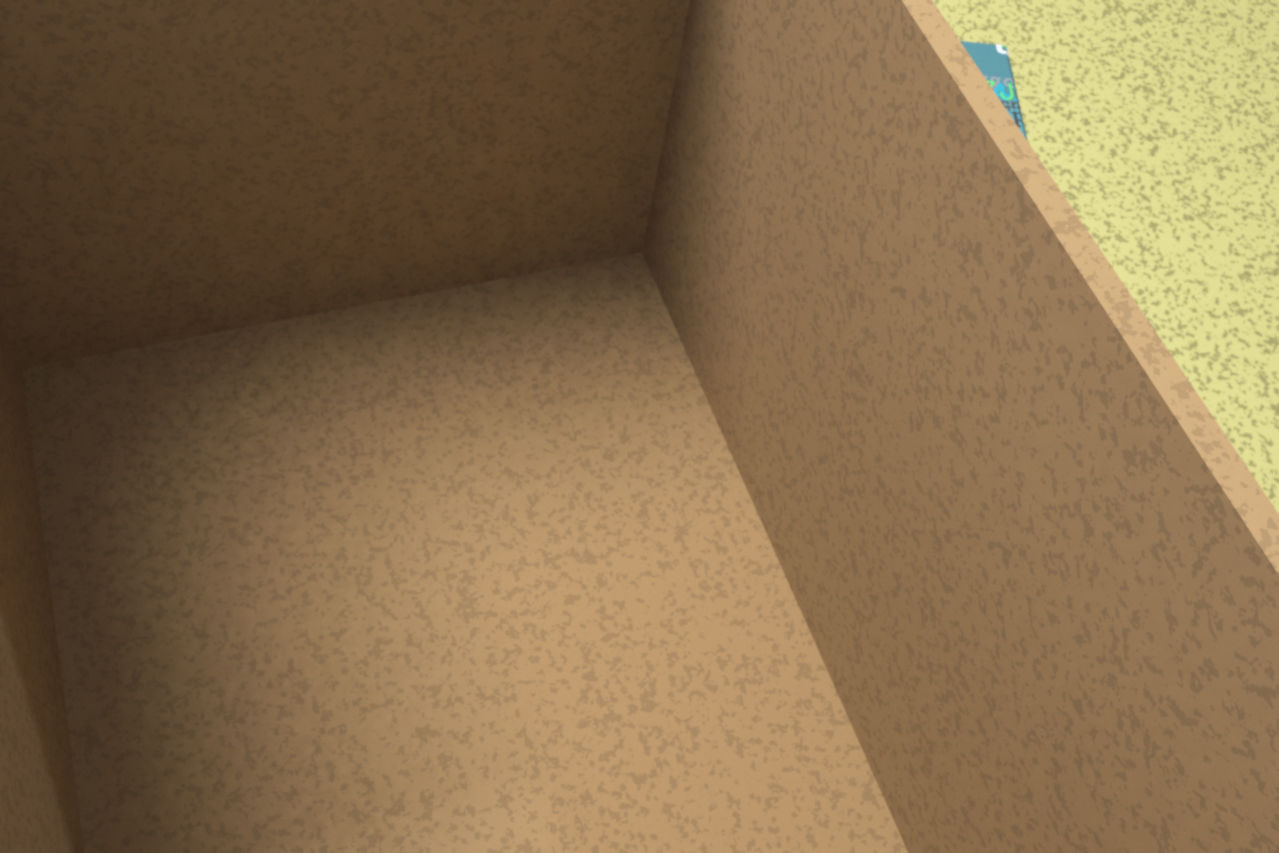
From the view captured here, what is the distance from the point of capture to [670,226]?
39.0 centimetres

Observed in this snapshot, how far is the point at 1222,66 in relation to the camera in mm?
1558

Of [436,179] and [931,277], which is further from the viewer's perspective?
[436,179]

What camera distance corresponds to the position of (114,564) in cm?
34.1

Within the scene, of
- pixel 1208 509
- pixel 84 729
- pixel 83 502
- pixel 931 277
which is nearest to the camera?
pixel 1208 509

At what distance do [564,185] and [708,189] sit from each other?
0.05 m

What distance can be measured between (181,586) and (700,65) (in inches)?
7.58

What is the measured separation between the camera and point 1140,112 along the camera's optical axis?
149.4 centimetres

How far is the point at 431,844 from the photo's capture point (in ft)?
1.02

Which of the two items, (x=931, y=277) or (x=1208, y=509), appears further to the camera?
(x=931, y=277)

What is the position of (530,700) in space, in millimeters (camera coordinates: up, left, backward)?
(-70, 28, -334)

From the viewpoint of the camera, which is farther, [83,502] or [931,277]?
[83,502]

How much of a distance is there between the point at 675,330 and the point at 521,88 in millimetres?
96

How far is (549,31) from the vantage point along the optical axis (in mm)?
332

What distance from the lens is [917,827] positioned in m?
0.32

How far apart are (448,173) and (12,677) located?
0.17 meters

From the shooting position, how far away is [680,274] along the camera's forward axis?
39.1 cm

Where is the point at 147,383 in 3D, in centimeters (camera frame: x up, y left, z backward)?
(1.2, 14.1, -37.2)

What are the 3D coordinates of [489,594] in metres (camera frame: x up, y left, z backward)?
(-0.045, 0.040, -0.349)

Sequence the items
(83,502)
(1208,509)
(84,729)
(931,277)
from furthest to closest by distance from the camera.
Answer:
(83,502)
(84,729)
(931,277)
(1208,509)

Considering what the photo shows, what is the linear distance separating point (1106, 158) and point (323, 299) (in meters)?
1.25

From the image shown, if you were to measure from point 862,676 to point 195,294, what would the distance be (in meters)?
0.21

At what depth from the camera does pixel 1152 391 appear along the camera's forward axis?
0.20m
